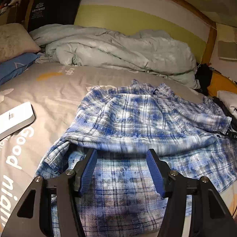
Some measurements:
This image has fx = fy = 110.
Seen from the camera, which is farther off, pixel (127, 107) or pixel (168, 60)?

Pixel (168, 60)

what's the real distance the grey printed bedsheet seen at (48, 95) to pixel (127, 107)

0.246 m

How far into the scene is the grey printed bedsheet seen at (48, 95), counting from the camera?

0.297 m

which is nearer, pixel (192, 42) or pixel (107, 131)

Pixel (107, 131)

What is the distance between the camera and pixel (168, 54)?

0.618 m

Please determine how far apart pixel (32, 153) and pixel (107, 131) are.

0.146 m

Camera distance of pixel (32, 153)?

0.144 m

